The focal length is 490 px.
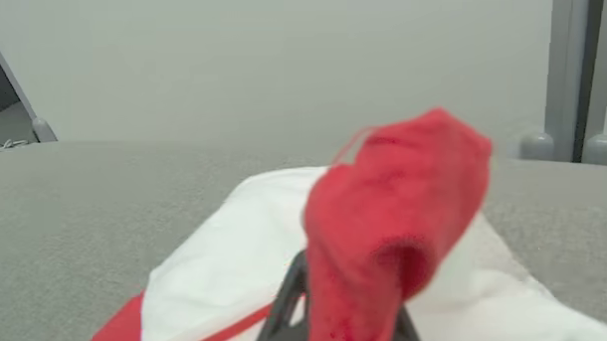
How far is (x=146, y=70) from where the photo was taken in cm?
83.0

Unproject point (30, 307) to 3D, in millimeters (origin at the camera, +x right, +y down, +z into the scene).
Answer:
(-152, 77, 273)

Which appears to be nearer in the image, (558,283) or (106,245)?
(558,283)

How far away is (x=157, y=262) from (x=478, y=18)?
433mm

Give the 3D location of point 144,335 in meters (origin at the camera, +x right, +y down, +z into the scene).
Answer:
(-0.051, 0.053, 0.153)

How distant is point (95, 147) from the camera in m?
0.510

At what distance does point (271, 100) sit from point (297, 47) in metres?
0.098

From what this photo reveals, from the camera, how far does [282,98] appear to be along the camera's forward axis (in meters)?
0.726

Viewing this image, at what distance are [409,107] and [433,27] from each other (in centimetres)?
10.4

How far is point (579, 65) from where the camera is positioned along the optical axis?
514 millimetres

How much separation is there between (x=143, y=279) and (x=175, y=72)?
1.897 feet

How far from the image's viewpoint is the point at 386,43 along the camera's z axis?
60.3cm

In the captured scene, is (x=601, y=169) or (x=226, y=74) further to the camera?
(x=226, y=74)

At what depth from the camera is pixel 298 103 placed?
71.5 centimetres

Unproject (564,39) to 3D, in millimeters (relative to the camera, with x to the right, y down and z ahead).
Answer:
(273, -138, 506)

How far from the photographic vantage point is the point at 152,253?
295 millimetres

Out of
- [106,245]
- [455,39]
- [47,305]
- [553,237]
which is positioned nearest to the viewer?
[553,237]

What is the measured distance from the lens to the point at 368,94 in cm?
65.1

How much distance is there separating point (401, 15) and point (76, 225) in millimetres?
417

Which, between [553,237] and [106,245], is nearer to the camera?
[553,237]

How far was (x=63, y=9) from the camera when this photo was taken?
0.850 metres

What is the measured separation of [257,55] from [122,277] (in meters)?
0.483

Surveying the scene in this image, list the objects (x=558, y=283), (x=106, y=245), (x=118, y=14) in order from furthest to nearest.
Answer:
(x=118, y=14), (x=106, y=245), (x=558, y=283)
